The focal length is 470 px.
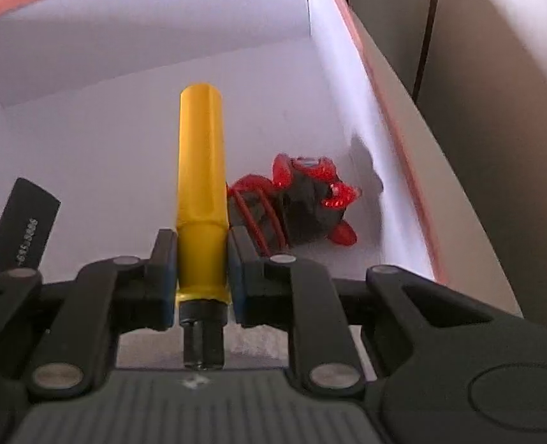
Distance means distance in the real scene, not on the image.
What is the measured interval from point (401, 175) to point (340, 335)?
0.138m

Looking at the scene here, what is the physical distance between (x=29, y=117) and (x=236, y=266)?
336 mm

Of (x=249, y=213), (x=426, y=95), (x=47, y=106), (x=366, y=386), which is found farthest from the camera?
(x=426, y=95)

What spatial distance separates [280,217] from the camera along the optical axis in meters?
0.249

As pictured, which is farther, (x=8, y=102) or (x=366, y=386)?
(x=8, y=102)

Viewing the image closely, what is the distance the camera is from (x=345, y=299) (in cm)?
9.4

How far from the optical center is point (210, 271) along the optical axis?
129 millimetres

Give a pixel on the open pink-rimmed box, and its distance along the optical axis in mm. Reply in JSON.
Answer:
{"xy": [132, 14], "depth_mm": 313}

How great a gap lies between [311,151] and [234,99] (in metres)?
0.074

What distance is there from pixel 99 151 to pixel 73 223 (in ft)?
0.199

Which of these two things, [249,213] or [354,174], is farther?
[354,174]

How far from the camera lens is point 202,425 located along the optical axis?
2.09 inches

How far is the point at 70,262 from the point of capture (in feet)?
1.003

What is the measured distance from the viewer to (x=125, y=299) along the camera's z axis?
0.291 feet

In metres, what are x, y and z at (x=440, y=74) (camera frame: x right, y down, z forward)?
(0.151, -0.123, 0.384)

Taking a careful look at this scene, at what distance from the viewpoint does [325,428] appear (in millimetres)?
54

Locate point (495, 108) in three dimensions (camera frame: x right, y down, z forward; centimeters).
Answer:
(17.0, -7.7, 32.0)

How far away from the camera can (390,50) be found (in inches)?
18.32
